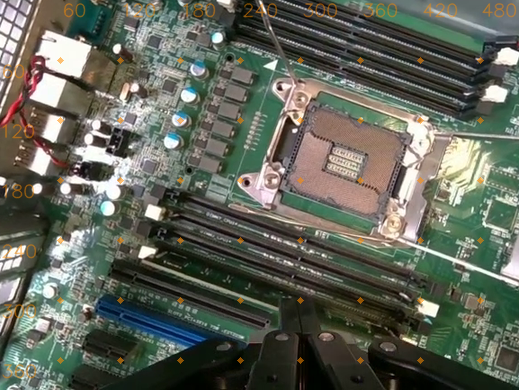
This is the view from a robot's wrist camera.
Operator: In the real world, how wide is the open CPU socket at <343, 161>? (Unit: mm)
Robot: Width-wise, the open CPU socket at <343, 161> comes in at 85 mm.
